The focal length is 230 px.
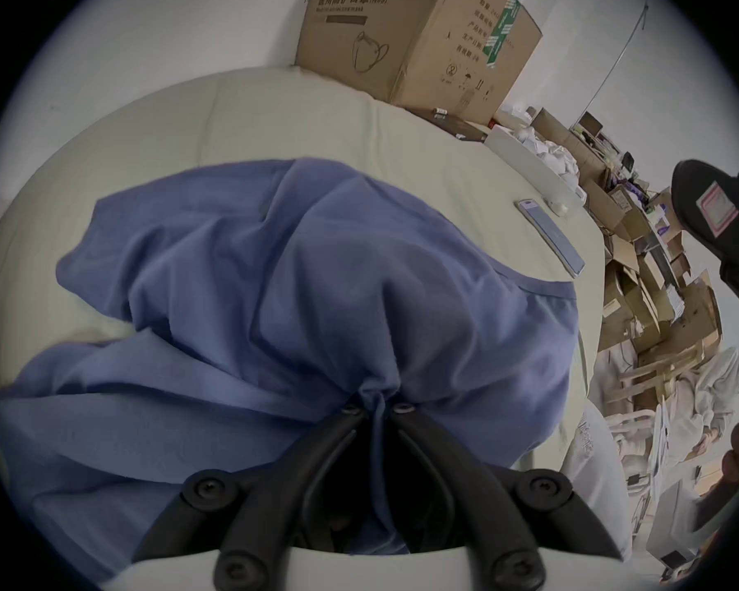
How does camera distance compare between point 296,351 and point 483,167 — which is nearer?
point 296,351

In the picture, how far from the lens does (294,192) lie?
15.2 centimetres

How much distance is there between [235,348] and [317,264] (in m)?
0.06

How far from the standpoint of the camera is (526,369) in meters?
0.12

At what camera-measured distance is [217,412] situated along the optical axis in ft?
0.31

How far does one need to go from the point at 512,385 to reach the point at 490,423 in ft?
0.09

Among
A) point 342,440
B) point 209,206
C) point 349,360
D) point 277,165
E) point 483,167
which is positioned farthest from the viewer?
point 483,167

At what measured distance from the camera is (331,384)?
113 millimetres

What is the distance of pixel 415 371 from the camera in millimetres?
110

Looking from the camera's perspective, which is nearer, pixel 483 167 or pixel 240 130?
pixel 240 130

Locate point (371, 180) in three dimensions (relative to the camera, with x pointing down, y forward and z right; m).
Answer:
(-0.101, 0.189, 0.001)

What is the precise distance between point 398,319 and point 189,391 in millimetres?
115

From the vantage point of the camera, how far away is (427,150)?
12.05 inches

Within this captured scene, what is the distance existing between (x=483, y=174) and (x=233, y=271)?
39.1cm

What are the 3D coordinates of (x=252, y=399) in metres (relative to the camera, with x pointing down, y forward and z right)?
(0.052, 0.102, -0.060)

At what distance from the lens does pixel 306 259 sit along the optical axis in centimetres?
11.1

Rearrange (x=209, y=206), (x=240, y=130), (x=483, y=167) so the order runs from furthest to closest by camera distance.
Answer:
1. (x=483, y=167)
2. (x=240, y=130)
3. (x=209, y=206)

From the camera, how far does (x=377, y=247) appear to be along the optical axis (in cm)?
11.7

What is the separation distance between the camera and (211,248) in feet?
0.39

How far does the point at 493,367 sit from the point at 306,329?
107 millimetres

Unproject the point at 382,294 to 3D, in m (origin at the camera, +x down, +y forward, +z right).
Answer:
(0.000, 0.105, 0.006)

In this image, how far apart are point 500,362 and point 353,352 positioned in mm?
91

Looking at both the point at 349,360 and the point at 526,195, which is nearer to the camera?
the point at 349,360
